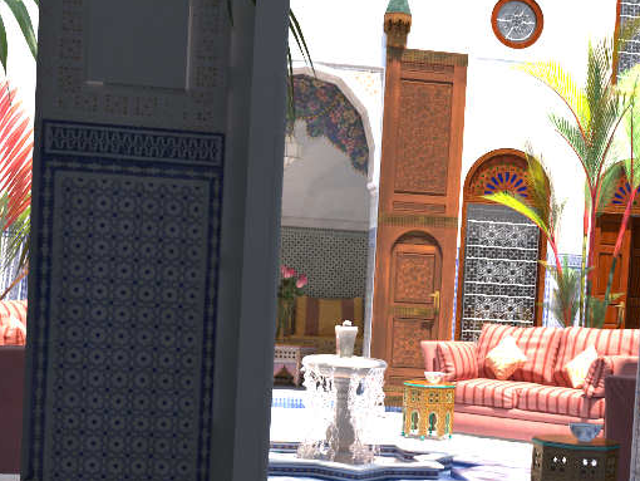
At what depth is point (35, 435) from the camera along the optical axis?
290 cm

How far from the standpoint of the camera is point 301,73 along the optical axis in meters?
7.97

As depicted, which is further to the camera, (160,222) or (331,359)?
(331,359)

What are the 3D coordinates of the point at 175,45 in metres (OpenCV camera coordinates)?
(-0.38, -0.51, 2.98)

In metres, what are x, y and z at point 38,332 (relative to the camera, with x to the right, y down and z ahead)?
(-0.74, 0.24, 2.91)

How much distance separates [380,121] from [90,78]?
194 inches

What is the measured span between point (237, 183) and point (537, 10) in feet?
17.9

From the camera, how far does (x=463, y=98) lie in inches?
306

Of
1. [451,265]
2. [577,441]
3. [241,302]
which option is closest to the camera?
[241,302]

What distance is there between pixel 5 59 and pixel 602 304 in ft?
14.5

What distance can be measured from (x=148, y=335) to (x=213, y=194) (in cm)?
42

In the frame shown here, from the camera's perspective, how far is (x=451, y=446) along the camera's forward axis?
5991 millimetres

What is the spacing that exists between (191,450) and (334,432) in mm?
2270

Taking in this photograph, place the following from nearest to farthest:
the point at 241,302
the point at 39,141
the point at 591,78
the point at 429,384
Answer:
the point at 241,302
the point at 39,141
the point at 429,384
the point at 591,78

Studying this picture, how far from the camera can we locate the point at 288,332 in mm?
8552

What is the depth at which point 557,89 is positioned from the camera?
794 centimetres

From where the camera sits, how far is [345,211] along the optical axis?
32.9ft

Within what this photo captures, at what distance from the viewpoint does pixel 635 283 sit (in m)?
8.08

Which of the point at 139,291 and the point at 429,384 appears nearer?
the point at 139,291

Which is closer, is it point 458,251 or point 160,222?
point 160,222

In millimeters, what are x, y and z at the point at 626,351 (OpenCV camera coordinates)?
(1810, 649, 6389)

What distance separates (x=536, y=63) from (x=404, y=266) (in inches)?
63.8

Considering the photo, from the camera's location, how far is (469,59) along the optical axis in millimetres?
7869
